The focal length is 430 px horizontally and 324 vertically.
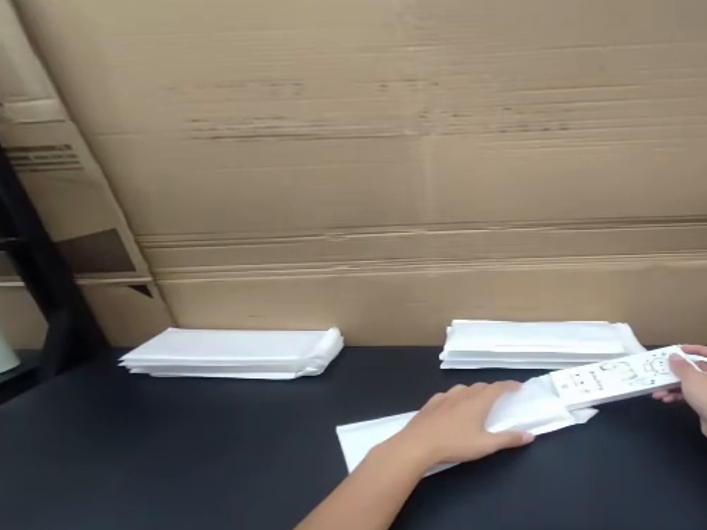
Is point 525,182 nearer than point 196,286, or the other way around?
point 525,182

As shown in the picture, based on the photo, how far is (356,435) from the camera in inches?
16.63

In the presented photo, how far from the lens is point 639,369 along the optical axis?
1.318 ft

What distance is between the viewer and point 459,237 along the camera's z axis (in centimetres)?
58.5

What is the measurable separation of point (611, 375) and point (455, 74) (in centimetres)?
48.3

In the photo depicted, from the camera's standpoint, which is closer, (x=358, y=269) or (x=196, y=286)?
(x=358, y=269)

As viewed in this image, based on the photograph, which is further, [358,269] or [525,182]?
[358,269]

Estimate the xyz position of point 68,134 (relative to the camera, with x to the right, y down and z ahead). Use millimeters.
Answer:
(-321, -198, 648)

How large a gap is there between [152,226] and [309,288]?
0.229m

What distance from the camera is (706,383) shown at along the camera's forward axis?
328 mm

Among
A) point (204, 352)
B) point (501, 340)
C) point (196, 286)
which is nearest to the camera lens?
point (501, 340)

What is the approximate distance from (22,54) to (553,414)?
2.487 ft

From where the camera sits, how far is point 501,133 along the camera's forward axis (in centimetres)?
52.3

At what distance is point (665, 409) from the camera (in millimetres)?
367

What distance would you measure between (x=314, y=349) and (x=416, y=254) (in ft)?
0.720

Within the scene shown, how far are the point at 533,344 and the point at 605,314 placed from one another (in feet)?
0.478

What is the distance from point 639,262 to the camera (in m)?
0.523

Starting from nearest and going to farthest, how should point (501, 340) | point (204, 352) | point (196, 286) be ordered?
point (501, 340) → point (204, 352) → point (196, 286)

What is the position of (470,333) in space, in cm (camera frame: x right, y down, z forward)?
(15.1, 11.9, 54.7)

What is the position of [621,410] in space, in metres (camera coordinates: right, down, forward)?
(0.276, 0.200, 0.382)

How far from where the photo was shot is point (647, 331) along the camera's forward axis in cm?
53.7

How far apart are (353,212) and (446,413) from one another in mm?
370

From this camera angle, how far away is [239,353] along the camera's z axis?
61.5cm
